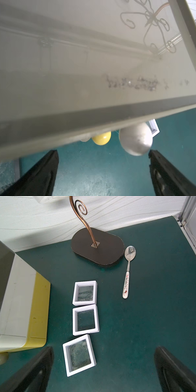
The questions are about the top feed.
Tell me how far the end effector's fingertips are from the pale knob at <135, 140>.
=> 1.2 inches.
